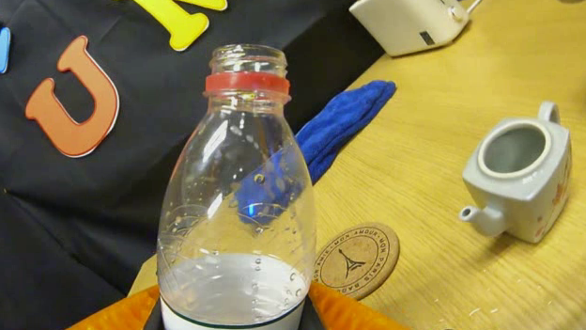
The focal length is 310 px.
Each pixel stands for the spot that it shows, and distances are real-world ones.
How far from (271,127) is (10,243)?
81.9cm

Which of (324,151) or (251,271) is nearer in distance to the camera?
(251,271)

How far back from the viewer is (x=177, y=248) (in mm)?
90

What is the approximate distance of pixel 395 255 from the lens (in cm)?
21.0

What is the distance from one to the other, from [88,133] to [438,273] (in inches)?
28.72

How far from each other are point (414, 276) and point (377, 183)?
0.451 feet

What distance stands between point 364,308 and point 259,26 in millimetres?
600

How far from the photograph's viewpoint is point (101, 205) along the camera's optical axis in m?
0.634

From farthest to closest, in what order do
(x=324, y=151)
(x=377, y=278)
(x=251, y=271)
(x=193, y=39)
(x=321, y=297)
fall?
(x=193, y=39)
(x=324, y=151)
(x=377, y=278)
(x=321, y=297)
(x=251, y=271)

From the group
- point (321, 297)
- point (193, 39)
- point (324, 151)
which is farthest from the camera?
point (193, 39)

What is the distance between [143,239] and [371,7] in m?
0.807

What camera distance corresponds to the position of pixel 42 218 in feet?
1.947

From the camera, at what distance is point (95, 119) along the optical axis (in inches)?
22.93

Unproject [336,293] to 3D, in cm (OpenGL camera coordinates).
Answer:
(2.2, -6.5, -12.4)

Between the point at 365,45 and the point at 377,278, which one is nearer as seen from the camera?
the point at 377,278

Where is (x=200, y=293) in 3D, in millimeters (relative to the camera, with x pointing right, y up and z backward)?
(-29, -49, -87)

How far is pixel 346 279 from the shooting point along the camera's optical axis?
219 mm

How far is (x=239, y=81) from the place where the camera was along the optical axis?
8.9cm

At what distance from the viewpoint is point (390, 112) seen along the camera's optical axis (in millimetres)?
421

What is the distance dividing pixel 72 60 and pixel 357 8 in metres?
0.662

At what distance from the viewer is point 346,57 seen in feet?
2.016

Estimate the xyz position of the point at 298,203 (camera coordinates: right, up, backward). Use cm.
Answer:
(0.2, -1.4, -9.9)

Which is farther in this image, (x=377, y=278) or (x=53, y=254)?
(x=53, y=254)
